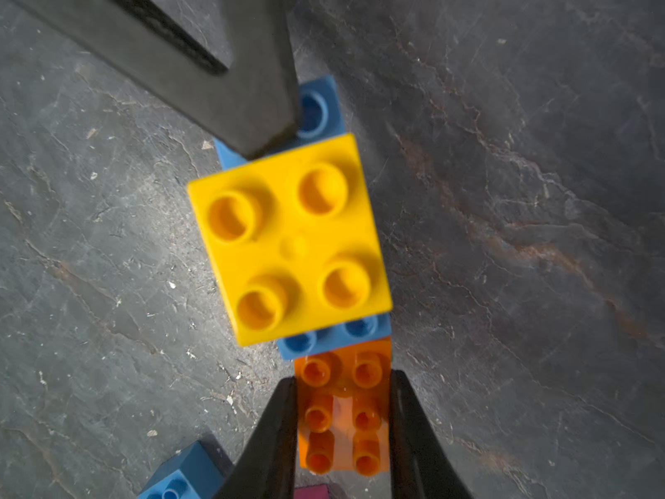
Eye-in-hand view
distance from camera to the spot at (619, 238) (millimetres) = 140
the spot at (71, 354) depth from viewpoint (millimetres) = 172
nearer item, the spot at (166, 300) vs the spot at (422, 32) = spot at (422, 32)
the spot at (184, 467) observed depth (millimetres) = 159
camera-to-spot at (550, 423) distance (millimetres) = 156
distance camera to the spot at (633, 34) (millimetres) = 128
the spot at (633, 34) to the spot at (166, 300) dist (millimetres) = 271
